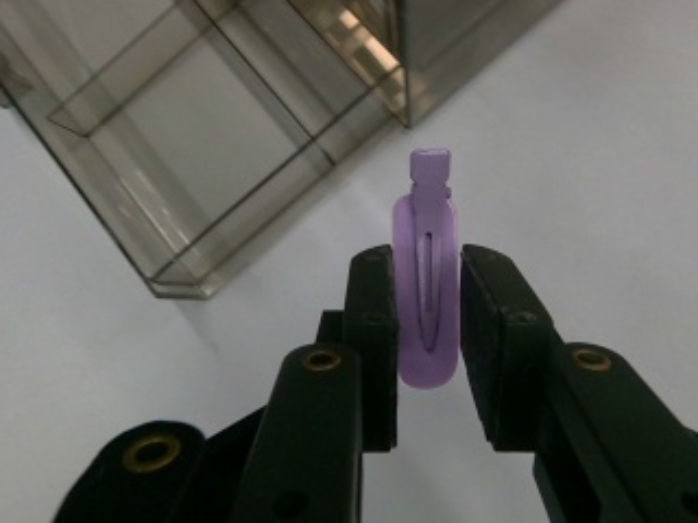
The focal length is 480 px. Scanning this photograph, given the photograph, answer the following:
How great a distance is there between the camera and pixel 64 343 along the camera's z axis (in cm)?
17.7

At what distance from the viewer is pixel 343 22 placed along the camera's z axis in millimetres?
172

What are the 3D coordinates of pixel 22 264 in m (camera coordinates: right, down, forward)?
(-0.119, 0.001, 0.183)

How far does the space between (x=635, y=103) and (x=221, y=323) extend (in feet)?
0.529

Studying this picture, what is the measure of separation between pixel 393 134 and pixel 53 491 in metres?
0.170

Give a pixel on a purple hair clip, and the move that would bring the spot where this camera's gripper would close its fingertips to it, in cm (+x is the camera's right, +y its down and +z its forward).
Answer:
(428, 286), offset (-0.3, -0.1, -1.9)

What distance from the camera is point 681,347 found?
0.142 metres

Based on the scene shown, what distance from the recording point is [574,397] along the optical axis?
0.061 m

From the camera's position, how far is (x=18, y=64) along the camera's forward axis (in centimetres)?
19.3

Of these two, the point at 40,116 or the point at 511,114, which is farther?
the point at 40,116

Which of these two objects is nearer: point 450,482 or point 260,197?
point 450,482

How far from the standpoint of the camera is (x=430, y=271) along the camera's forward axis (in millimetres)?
92

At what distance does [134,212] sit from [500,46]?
0.466 ft

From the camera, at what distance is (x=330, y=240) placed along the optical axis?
0.165 meters

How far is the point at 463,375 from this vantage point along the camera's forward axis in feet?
0.503

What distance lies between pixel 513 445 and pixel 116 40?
19.7 centimetres

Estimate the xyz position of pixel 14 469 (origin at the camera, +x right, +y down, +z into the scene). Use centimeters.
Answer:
(-11.6, 7.2, 17.4)
